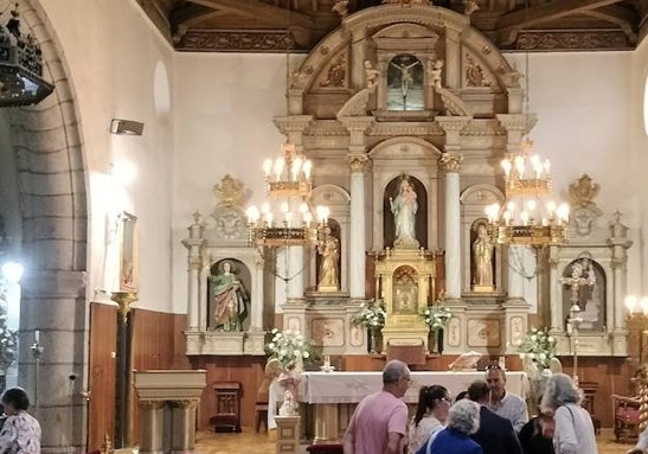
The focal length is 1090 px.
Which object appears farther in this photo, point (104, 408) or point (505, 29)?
point (505, 29)

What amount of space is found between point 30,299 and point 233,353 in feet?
19.1

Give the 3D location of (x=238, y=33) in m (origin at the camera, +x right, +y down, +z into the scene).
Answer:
(-1.39, -3.17, 18.08)

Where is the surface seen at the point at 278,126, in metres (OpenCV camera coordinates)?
(-0.72, -1.63, 17.76)

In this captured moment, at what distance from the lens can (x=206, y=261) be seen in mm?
17646

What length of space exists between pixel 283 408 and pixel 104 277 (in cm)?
269

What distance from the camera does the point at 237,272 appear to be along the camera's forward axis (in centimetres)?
1774

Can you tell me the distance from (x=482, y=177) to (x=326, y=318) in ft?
11.2

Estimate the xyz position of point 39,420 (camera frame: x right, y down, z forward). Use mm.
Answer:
(-2951, 2014, 11585)

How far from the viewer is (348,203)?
17.7 meters

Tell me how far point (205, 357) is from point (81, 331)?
5.49 meters

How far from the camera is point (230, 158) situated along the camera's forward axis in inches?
705

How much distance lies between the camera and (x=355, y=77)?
17788 mm

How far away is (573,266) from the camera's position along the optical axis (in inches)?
679

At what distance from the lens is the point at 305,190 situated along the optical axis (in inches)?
560

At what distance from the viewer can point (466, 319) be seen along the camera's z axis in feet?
56.2

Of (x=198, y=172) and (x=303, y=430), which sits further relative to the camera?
(x=198, y=172)

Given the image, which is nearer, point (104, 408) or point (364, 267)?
point (104, 408)

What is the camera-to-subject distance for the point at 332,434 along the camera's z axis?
12520mm

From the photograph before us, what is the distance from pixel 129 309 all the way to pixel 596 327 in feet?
24.3

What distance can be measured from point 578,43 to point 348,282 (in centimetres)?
546
